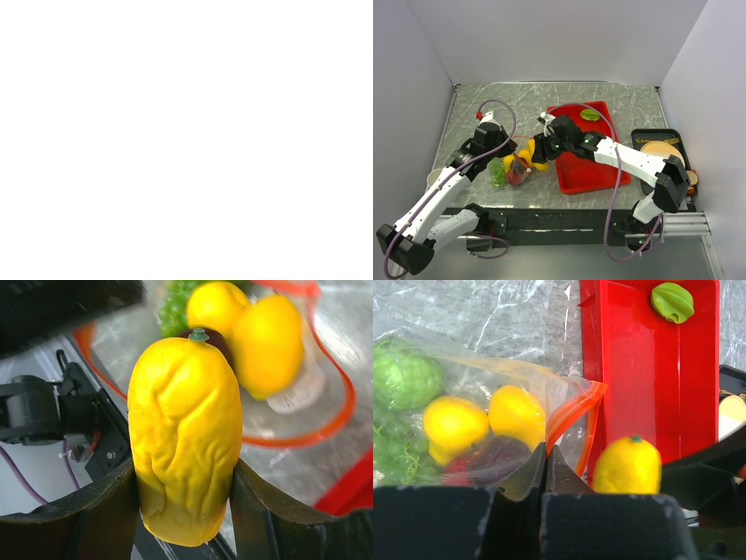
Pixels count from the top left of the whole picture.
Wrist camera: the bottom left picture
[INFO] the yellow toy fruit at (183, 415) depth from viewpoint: 9.7 centimetres.
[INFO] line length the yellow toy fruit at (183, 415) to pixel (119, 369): 35.4 centimetres.
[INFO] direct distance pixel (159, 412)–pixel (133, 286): 7.4 centimetres.
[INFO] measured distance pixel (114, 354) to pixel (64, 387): 12.3 centimetres.
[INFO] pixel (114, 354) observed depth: 43.1 centimetres.
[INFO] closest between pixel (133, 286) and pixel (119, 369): Pixel (133, 286).
